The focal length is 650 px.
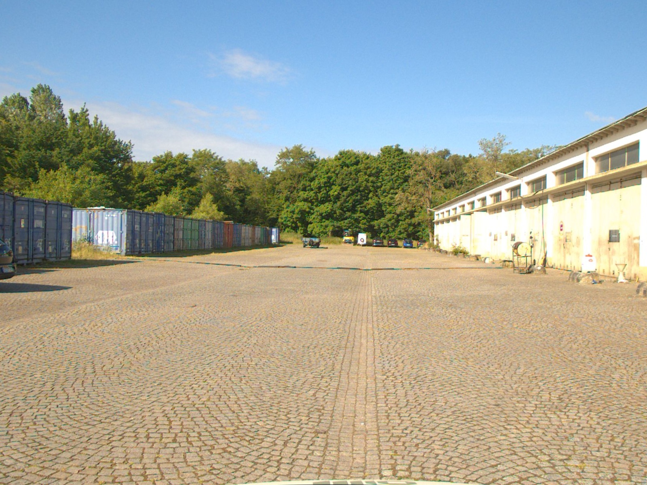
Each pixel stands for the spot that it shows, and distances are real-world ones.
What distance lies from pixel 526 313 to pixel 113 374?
8893 millimetres

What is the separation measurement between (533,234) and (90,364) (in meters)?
34.3

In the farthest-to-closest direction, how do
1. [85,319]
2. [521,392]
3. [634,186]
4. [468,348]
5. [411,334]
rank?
[634,186], [85,319], [411,334], [468,348], [521,392]

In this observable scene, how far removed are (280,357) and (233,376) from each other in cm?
131

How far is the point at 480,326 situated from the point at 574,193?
2170cm

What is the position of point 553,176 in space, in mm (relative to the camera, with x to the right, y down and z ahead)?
(12013, -3277, 33898)

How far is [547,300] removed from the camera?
1597 cm

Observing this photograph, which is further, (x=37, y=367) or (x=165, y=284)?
(x=165, y=284)

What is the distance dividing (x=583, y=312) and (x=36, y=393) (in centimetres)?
1086

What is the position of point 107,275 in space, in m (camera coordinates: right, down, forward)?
(-7.43, 1.10, 22.56)

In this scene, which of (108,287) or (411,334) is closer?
(411,334)

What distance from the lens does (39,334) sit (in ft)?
30.7

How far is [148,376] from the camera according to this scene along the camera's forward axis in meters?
6.75

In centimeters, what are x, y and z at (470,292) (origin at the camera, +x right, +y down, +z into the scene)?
(421, 136, 1867)

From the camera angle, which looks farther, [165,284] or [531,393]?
[165,284]

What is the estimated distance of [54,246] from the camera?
28.6 m

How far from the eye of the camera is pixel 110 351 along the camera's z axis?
8.11 metres

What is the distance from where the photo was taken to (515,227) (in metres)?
42.7

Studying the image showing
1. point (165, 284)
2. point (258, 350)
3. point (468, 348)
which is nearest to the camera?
point (258, 350)

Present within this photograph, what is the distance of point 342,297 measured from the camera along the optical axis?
17.0 metres

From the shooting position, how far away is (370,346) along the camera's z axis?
30.6ft

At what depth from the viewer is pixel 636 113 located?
22252mm

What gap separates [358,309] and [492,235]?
38128mm
